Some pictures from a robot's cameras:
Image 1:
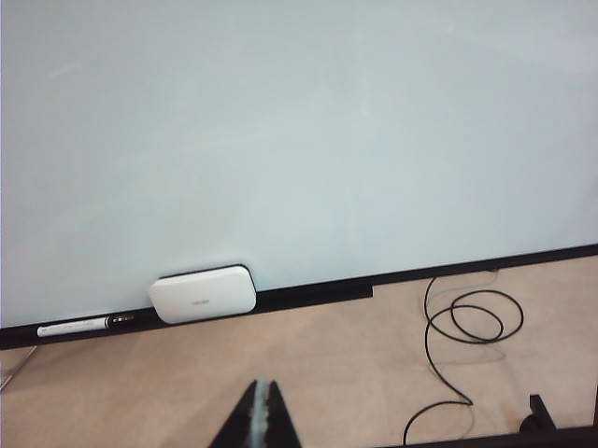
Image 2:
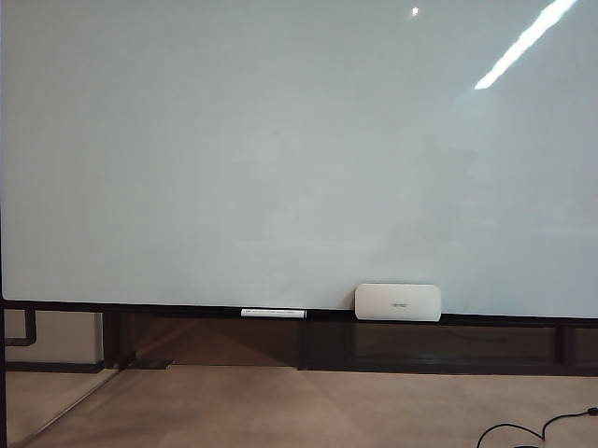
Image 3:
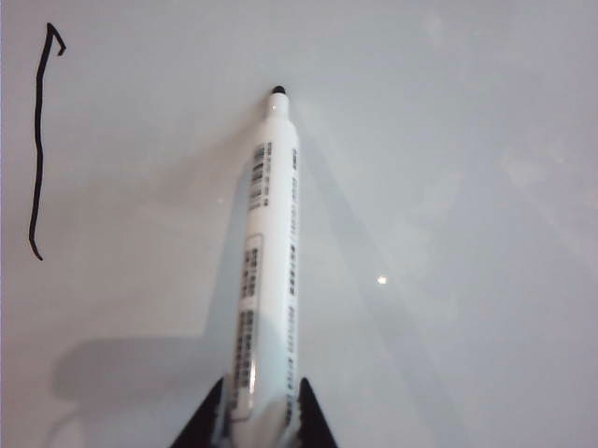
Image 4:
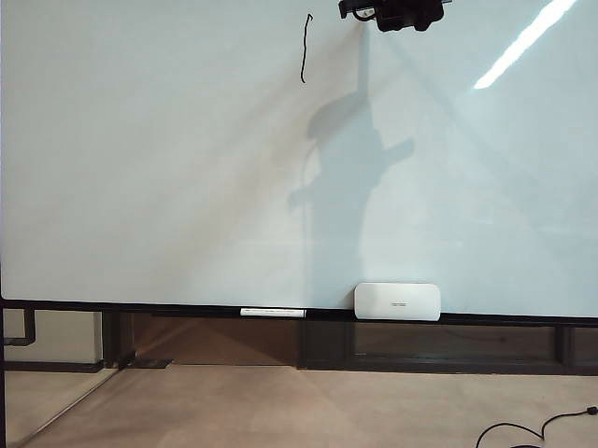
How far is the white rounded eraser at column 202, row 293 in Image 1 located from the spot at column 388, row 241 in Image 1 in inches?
~9.1 inches.
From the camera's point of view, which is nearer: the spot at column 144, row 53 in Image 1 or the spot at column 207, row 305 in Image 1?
The spot at column 144, row 53 in Image 1.
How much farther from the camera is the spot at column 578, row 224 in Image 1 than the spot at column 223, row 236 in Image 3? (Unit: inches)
11.3 inches.
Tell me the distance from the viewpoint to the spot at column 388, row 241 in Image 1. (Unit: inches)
~19.6 inches.
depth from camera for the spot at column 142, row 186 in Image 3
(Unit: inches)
~7.1 inches.
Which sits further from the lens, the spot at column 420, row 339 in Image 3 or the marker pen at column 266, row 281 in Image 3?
The spot at column 420, row 339 in Image 3.
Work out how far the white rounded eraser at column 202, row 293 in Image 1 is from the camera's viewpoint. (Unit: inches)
~20.4 inches.
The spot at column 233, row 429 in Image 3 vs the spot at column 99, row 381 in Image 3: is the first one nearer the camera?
Yes.
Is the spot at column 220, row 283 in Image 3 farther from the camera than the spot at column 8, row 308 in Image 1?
No.
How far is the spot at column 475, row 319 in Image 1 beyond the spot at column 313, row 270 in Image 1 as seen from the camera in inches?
~31.8 inches.
